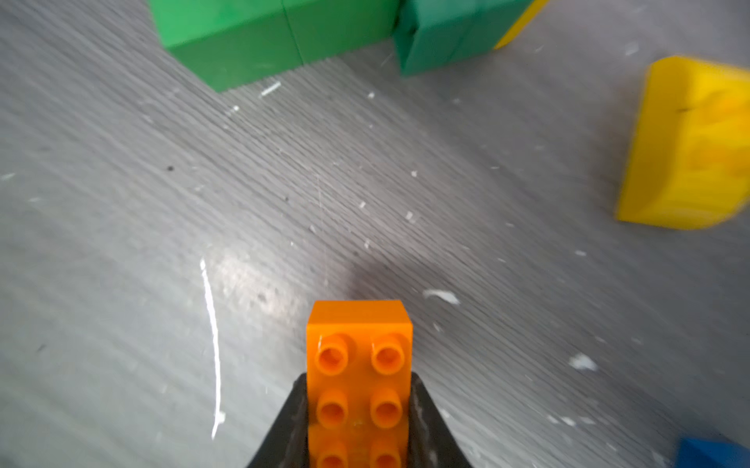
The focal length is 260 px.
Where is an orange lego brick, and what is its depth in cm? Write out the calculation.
Pixel: (358, 332)
Opposite edges: (307, 384), (410, 384)
Size in pixels = 410 - 307 = 103 px
True size ~ 3.0 cm
Depth = focal length * true size / size in pixels = 260 * 3.0 / 103 = 7.6 cm
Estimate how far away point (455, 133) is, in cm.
10.9
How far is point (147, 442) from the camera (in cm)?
11.9
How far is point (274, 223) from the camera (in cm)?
11.1
